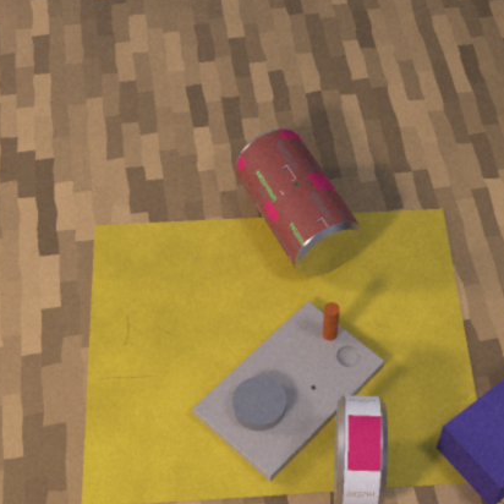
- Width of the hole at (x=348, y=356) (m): 0.020 meters
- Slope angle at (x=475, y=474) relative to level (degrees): 90 deg
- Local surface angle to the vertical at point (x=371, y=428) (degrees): 88 deg
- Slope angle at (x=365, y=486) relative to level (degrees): 55 deg
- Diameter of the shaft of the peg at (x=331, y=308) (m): 0.013 meters
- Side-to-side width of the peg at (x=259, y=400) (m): 0.042 meters
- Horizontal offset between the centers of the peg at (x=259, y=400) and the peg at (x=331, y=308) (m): 0.087 meters
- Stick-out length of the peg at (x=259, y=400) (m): 0.011 meters
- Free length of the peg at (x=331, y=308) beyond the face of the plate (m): 0.041 meters
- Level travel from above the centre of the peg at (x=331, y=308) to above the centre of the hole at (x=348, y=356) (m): 0.025 meters
